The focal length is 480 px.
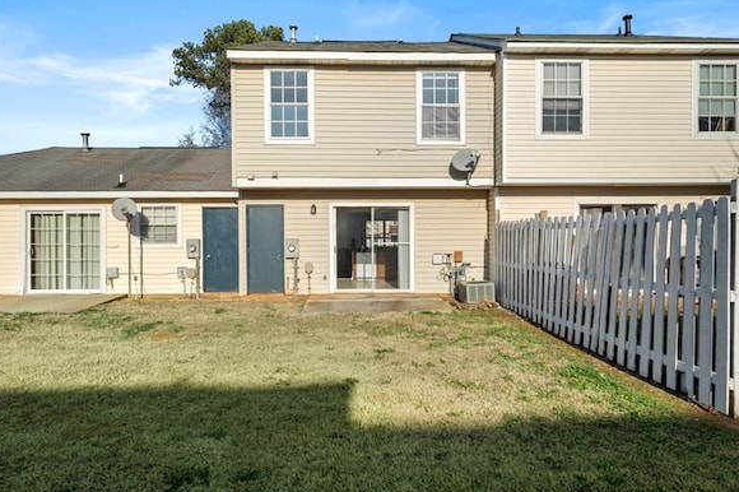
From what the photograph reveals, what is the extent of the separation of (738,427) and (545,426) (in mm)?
1456

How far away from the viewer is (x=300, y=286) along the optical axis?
1166 centimetres

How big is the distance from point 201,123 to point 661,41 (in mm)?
26277

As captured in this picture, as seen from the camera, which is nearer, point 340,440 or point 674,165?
point 340,440

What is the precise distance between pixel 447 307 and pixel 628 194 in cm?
515

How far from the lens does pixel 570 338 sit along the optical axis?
6.81 metres

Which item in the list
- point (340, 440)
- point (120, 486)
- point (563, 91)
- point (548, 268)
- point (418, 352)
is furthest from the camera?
point (563, 91)

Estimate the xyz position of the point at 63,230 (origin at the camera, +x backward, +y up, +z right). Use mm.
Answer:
(-12050, 395, -7623)

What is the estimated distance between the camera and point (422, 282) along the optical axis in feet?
38.4

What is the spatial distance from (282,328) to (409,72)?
22.1ft

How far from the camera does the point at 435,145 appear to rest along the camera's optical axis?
11225 millimetres

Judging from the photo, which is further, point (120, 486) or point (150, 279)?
point (150, 279)

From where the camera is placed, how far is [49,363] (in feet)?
18.7

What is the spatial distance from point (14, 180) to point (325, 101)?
26.9 feet

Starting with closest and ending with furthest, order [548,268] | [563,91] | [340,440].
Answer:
1. [340,440]
2. [548,268]
3. [563,91]

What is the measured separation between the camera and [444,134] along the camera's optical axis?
446 inches

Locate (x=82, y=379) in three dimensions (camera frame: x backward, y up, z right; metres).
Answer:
(-5.08, -1.40, -3.01)

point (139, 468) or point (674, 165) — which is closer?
point (139, 468)

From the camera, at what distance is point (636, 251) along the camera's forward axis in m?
5.28

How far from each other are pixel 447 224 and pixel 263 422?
8480mm

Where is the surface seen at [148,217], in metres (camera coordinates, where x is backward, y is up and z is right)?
(-11.99, 0.71, -5.48)

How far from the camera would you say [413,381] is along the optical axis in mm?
4927

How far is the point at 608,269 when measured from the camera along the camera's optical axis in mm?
5870
